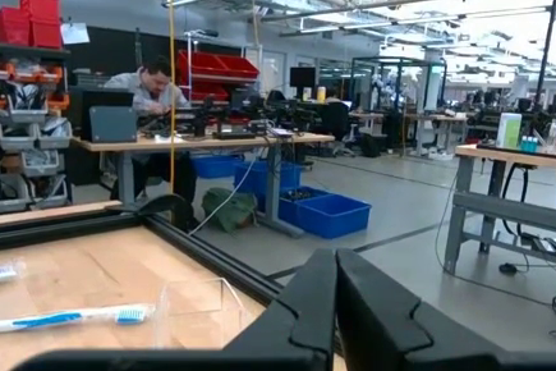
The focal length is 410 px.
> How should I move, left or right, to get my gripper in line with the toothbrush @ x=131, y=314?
It's left for the toothbrush @ x=131, y=314.
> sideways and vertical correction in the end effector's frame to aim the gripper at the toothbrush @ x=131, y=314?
Move 18.4 cm to the left and 21.9 cm down.
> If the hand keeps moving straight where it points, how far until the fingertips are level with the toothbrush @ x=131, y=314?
The toothbrush @ x=131, y=314 is 26.9 cm ahead.
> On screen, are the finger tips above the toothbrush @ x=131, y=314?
Yes.
